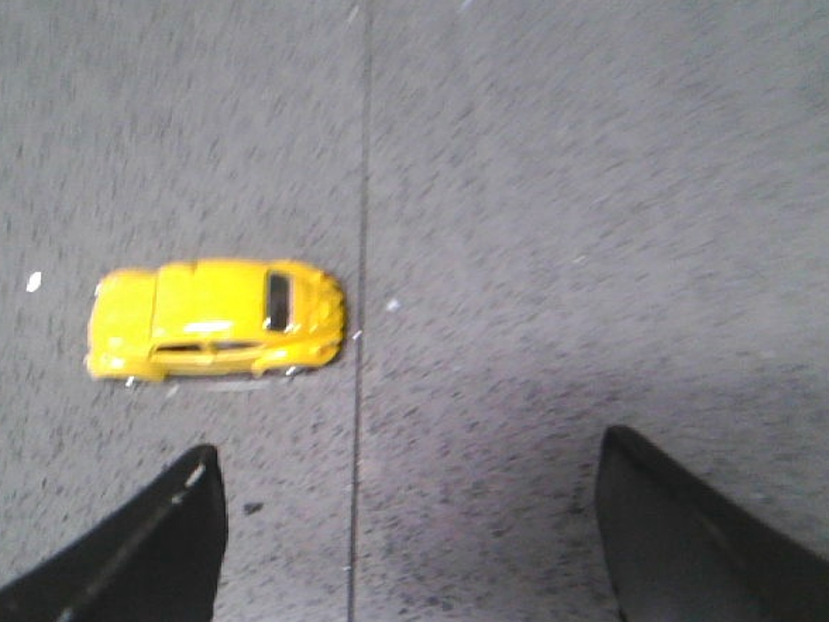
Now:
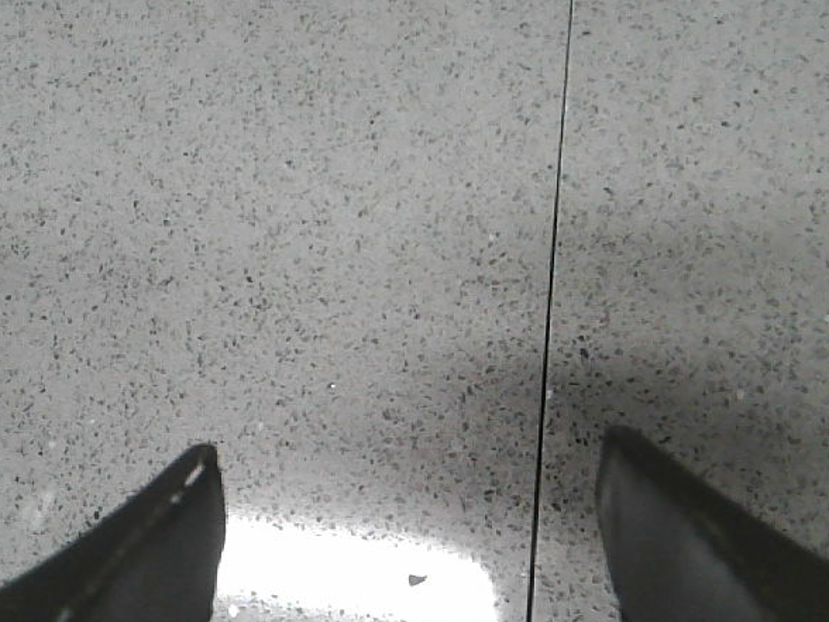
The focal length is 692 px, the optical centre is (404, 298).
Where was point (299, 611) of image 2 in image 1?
hidden
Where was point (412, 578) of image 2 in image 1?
[246, 509]
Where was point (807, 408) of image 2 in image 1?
[569, 328]
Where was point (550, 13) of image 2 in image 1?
[357, 55]
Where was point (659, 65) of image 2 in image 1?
[441, 86]
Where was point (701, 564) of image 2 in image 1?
on the gripper
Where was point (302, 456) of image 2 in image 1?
[148, 414]
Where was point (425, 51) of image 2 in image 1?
[258, 88]
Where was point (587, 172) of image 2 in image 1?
[389, 167]
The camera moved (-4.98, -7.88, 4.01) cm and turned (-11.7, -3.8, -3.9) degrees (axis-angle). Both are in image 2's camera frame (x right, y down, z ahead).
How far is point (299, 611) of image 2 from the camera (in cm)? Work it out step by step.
In image 1: hidden, so can't triangulate
Depth ≈ 25.3 cm
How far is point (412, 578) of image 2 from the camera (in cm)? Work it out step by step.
In image 1: (246, 509)
Lens distortion: small
With the camera's turn undone = (246, 509) rotated by (11.7, 3.8, 3.9) degrees = (290, 351)
Parallax in y = 351 - 578 = -227 px
Pixels from centre = 351 - 298 = 53 px
Depth = (focal length × move down - pixels from centre × move ahead) / parallax = (692 × (-7.88) - 53 × 4.01) / (-227) = (-5452.96 - 212.53) / (-227) = -5665.49 / (-227) = 25.0 cm
